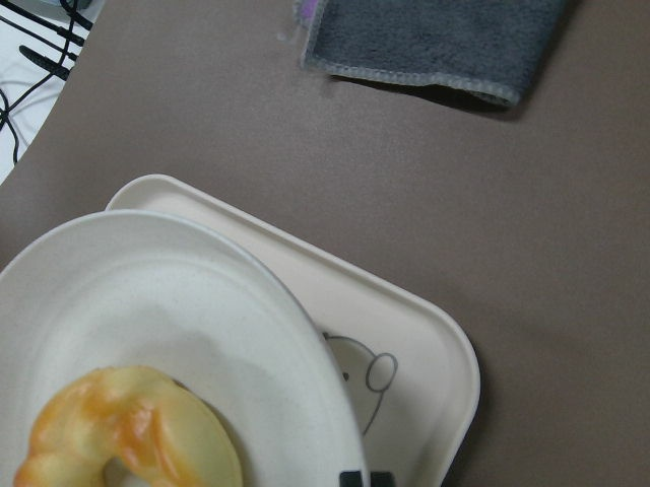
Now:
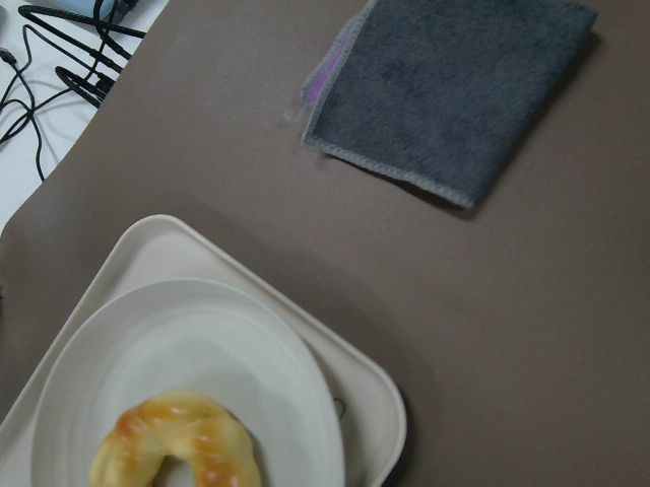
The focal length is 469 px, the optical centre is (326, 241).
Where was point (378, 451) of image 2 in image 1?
[444, 410]
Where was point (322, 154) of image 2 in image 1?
[327, 78]
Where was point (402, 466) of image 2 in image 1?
[476, 424]
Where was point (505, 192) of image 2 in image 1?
[556, 81]
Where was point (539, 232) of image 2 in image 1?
[607, 120]
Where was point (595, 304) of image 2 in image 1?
out of view
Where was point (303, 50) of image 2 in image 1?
out of view
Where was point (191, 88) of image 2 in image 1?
[168, 35]
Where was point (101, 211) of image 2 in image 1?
[82, 187]
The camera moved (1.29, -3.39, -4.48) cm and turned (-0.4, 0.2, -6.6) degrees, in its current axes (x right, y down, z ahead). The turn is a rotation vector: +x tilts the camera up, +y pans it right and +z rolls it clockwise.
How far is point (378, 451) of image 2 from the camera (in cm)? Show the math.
Match in image 1: (444, 410)
Lens distortion: small
Without the rotation = (444, 410) rotated by (0.4, -0.2, 6.6) degrees = (422, 418)
Parallax in x = 422 - 378 = 44 px
Pixels from centre = 422 - 326 = 96 px
Depth = (focal length * move right - pixels from centre * move ahead) / parallax = (469 * 1.29 - 96 * (-4.48)) / 44 = (605.01 - (-430.08)) / 44 = 1035.09 / 44 = 23.5 cm
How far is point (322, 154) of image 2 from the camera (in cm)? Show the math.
Match in image 1: (327, 78)
Lens distortion: small
Without the rotation = (327, 78) rotated by (0.4, -0.2, 6.6) degrees = (344, 75)
Parallax in y = 75 - 154 = -79 px
Pixels from centre = 75 - 241 = -166 px
Depth = (focal length * move down - pixels from centre * move ahead) / parallax = (469 * (-3.39) - (-166) * (-4.48)) / (-79) = (-1589.91 - 743.68) / (-79) = -2333.59 / (-79) = 29.5 cm
